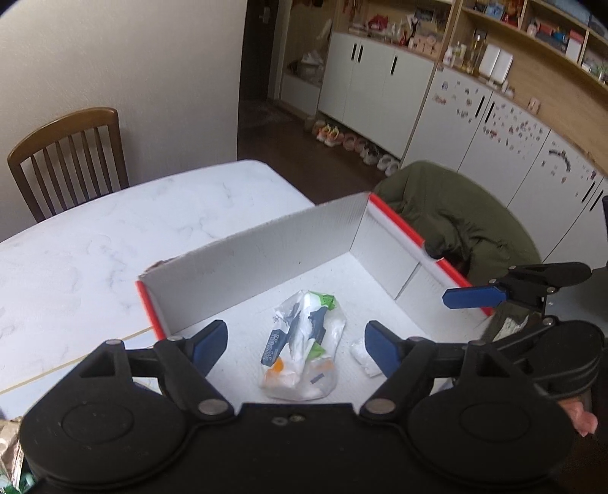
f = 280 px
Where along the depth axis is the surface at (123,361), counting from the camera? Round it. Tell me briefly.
Relative to the camera, the surface at (123,361) sits at a depth of 7 cm.

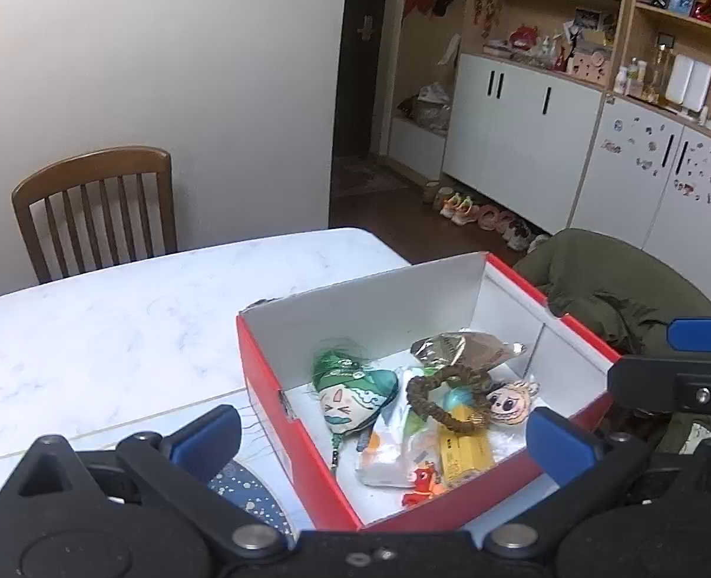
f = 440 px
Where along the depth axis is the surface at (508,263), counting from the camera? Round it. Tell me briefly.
Relative to the camera, the surface at (508,263) sits at a depth of 219 cm.

